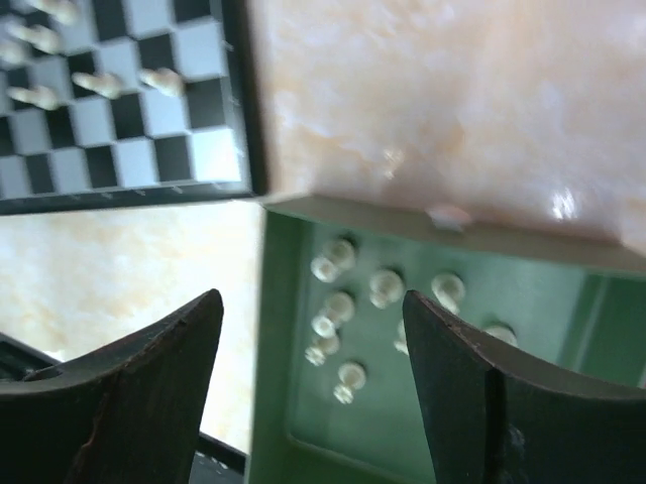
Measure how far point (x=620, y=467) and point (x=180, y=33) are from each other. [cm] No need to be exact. 28 centimetres.
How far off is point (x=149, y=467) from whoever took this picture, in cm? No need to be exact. 8 centimetres.
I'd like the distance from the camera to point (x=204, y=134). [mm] 254 millimetres.
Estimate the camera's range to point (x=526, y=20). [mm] 201 millimetres.
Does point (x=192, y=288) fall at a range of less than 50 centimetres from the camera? Yes.
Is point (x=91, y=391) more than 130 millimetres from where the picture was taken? No.
